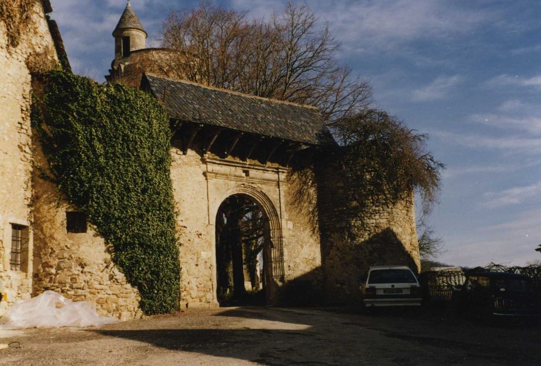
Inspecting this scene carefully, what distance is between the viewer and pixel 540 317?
11.2 m

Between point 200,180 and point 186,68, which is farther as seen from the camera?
point 186,68

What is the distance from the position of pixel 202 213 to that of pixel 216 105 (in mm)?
3826

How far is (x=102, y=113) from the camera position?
13562 mm

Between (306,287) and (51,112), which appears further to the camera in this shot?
(306,287)

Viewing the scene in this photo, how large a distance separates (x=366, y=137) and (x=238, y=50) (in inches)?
386

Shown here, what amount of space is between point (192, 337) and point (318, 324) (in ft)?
11.1

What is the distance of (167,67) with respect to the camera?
26031mm

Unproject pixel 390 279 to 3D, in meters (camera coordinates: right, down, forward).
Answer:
(3.27, 2.64, 13.95)

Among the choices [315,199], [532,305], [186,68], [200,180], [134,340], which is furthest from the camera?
[186,68]

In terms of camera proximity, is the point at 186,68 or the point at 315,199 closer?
the point at 315,199

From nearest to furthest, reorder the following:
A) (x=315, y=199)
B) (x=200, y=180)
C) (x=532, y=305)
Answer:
1. (x=532, y=305)
2. (x=200, y=180)
3. (x=315, y=199)

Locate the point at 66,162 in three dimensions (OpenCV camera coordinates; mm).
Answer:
(-5176, -523, 12984)

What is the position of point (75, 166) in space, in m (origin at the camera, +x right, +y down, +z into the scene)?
(-4.94, -0.42, 12.96)

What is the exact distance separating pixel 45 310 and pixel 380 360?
775 centimetres

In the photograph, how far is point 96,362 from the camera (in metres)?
7.44

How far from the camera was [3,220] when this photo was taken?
11.8m

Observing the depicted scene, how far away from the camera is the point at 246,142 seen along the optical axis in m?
17.7

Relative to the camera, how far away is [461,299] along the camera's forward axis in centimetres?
1312

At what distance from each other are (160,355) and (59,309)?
509 centimetres

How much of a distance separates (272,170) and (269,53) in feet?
32.1

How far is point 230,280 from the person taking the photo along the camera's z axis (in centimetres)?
2519

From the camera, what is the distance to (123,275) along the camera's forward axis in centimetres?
1316
